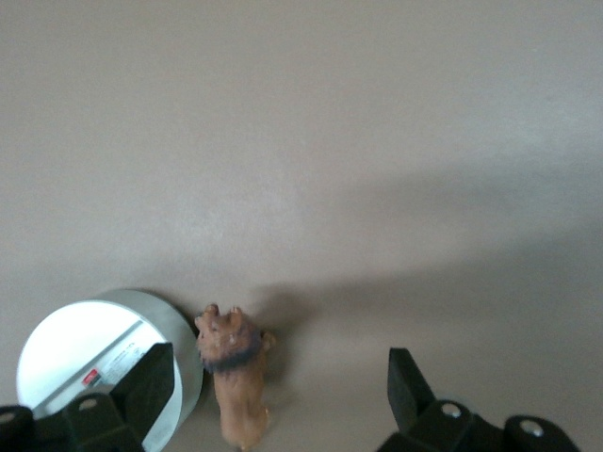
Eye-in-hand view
In this picture, how far from the camera is pixel (x=114, y=273)?
(A) 167 mm
(B) 272 mm
=> (B) 272 mm
Quick one: depth of the white round disc near (x=85, y=353)?
(A) 247 mm
(B) 883 mm
(C) 467 mm
=> (A) 247 mm
Pixel (x=341, y=423): more than 200 mm from the lens or not?
(A) Yes
(B) No
=> (A) Yes
Please report the distance between the lens and the lion statue near (x=236, y=377).
(A) 430 mm
(B) 97 mm
(C) 204 mm
=> (C) 204 mm
